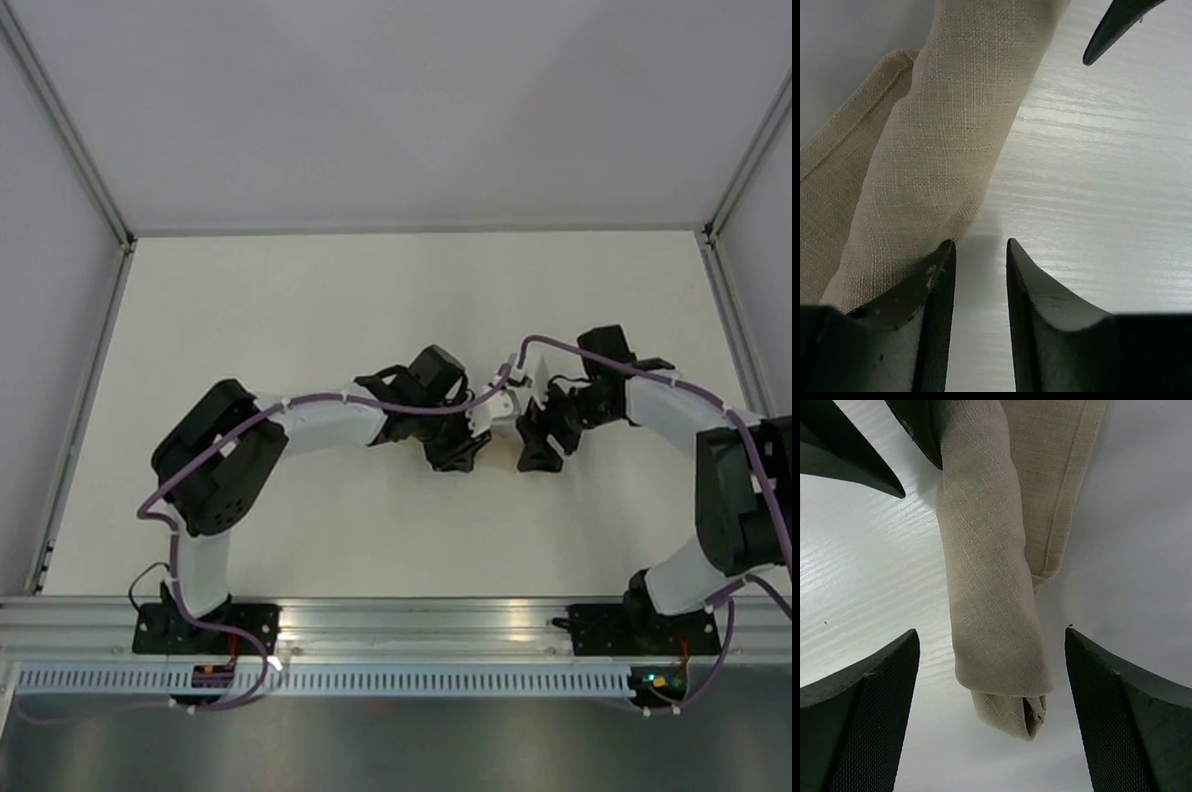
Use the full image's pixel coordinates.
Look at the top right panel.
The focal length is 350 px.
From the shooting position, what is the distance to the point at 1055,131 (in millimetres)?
161

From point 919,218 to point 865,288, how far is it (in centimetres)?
3.0

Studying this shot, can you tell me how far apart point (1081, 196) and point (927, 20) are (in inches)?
4.05

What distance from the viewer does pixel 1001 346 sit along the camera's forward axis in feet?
0.553

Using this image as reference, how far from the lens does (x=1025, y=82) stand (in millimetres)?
132

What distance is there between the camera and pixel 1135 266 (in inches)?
6.92

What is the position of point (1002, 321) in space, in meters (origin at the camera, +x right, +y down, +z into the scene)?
(0.003, 0.061, 0.167)

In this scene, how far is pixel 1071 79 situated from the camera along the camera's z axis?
15.9 cm

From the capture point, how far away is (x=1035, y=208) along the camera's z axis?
163 mm

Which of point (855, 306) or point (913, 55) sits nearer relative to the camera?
point (855, 306)

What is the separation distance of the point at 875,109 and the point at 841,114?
14 mm

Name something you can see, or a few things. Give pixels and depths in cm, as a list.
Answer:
- napkin roll [950, 139]: 12.1 cm

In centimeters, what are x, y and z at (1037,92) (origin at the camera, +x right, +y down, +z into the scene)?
(1.8, -4.6, 15.7)

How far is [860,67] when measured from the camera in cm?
14.3

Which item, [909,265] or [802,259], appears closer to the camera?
[909,265]

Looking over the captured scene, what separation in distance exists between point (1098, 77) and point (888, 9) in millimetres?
95

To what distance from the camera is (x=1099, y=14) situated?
15.8 centimetres

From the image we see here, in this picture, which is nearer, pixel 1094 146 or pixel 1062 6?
pixel 1062 6
